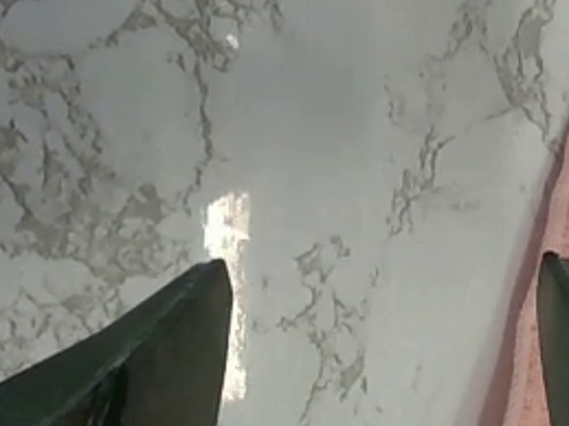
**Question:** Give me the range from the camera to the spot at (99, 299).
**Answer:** 17.5 cm.

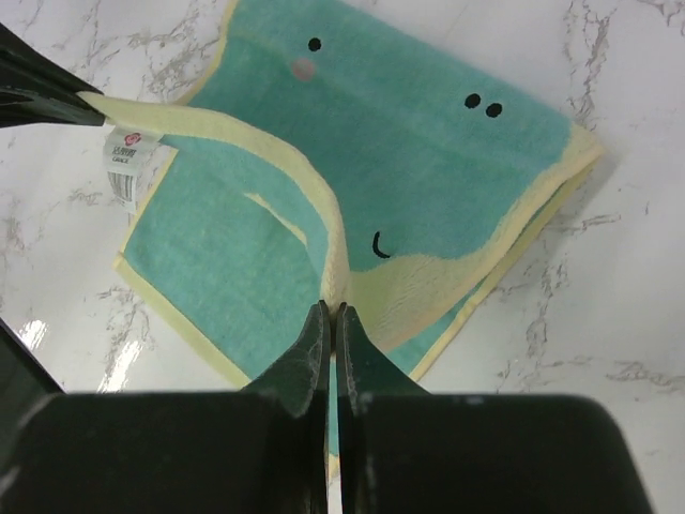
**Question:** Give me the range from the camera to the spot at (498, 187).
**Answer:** 24.1 cm.

